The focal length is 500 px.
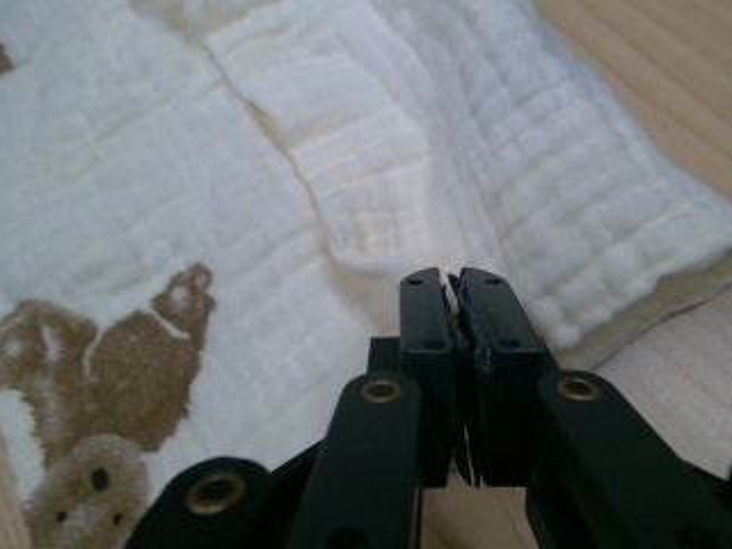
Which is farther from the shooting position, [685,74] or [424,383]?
[685,74]

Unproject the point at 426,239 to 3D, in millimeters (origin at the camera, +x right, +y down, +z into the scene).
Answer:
(17, -10, 135)

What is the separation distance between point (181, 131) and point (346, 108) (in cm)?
5.7

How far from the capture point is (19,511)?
0.132 meters

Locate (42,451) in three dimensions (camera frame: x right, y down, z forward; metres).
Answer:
(-0.085, 0.047, 0.138)

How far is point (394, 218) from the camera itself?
141 millimetres

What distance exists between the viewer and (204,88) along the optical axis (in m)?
0.182

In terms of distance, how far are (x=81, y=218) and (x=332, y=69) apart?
9.4 centimetres

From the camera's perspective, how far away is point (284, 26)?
19.3 centimetres

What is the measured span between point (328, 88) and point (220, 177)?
1.88 inches

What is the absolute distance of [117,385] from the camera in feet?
0.458

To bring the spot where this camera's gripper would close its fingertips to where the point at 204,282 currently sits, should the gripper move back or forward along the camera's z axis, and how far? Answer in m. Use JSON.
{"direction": "forward", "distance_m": 0.026}

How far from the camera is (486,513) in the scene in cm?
9.6

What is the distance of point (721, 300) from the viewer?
120 mm

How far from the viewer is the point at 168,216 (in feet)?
0.506

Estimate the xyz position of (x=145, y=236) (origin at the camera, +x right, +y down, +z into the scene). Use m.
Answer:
(-0.064, -0.011, 0.150)

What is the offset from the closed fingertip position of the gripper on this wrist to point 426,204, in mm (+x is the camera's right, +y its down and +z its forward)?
(-1, -26, 31)

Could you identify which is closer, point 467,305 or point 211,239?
point 467,305

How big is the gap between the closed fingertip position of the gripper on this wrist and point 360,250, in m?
0.033

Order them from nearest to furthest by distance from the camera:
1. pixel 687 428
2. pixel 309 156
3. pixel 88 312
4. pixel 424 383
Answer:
pixel 424 383 < pixel 687 428 < pixel 88 312 < pixel 309 156

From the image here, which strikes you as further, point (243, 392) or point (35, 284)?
point (35, 284)

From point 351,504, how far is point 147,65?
18.9 centimetres

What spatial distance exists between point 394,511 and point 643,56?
168 mm

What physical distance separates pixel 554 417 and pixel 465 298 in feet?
0.111

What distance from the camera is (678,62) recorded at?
152mm

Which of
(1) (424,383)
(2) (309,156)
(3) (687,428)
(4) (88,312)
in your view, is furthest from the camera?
(2) (309,156)

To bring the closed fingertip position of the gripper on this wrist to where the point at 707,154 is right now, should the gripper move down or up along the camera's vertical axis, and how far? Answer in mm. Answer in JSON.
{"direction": "up", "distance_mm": 42}
